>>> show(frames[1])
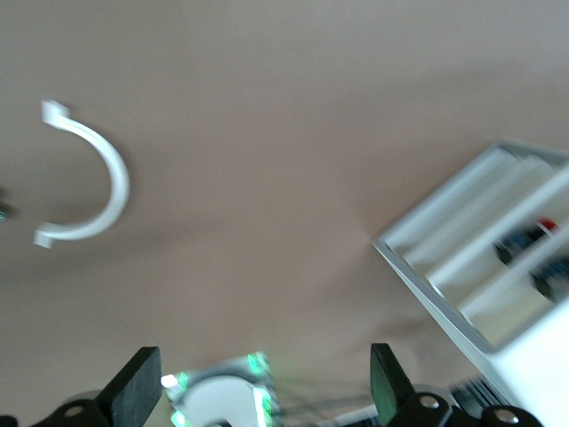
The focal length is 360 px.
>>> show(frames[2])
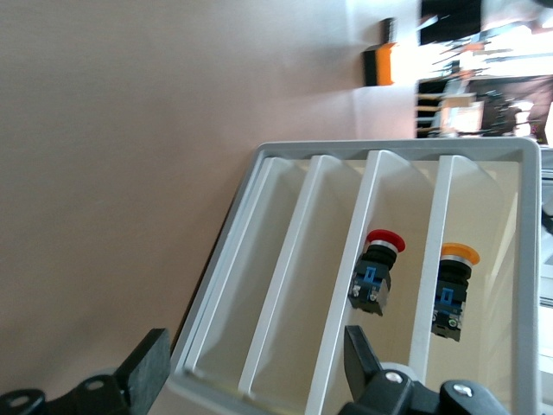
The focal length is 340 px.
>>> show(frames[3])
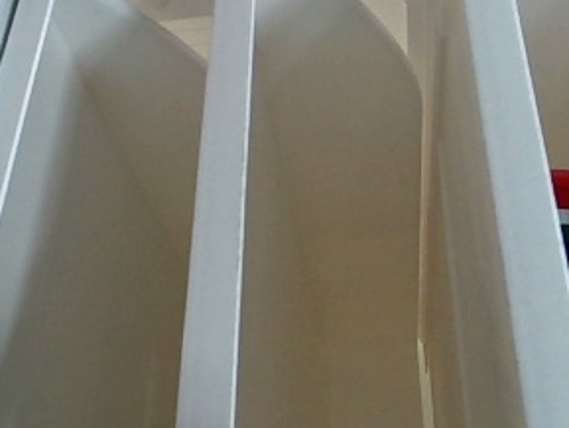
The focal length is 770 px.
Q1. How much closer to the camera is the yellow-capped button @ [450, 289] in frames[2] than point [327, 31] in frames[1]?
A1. 194 mm.

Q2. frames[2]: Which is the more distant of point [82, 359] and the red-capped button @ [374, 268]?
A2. The red-capped button @ [374, 268].

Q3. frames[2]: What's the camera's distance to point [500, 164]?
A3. 310 mm.

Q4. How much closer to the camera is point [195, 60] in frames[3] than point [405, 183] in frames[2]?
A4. 113 mm.

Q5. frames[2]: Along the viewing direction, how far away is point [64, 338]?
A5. 235 mm.

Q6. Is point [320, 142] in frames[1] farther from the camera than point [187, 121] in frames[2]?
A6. Yes.

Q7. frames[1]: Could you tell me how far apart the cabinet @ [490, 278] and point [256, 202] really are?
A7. 342 mm.

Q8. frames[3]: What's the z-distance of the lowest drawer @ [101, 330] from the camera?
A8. 231 mm.

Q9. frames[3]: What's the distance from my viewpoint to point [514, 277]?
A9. 154 mm.

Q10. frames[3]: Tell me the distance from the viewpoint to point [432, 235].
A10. 271 mm.

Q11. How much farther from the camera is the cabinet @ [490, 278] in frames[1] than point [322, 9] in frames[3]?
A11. 235 mm.

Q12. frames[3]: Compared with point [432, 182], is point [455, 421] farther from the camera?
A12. No.

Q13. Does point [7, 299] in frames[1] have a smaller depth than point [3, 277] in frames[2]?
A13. No.

